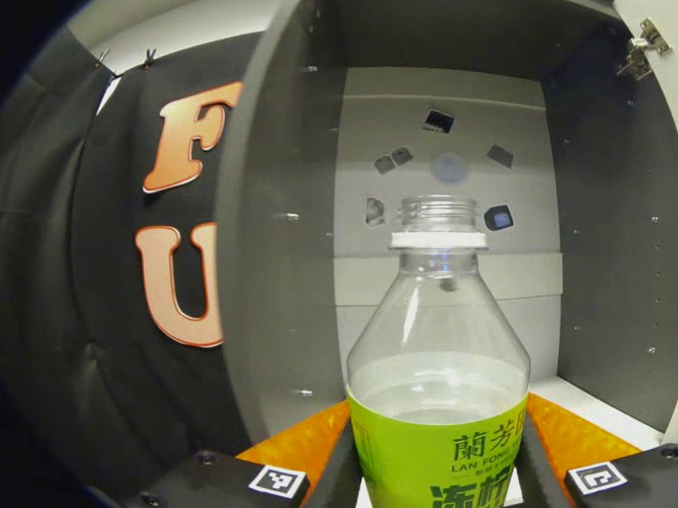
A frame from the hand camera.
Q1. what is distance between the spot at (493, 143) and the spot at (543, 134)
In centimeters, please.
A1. 10.1

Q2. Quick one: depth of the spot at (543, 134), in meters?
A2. 0.421

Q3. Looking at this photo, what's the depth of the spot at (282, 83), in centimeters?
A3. 21.8

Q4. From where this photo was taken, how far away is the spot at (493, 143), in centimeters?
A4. 43.8

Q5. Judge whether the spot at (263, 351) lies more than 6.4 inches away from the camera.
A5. Yes.

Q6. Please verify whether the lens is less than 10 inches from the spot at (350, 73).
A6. No.

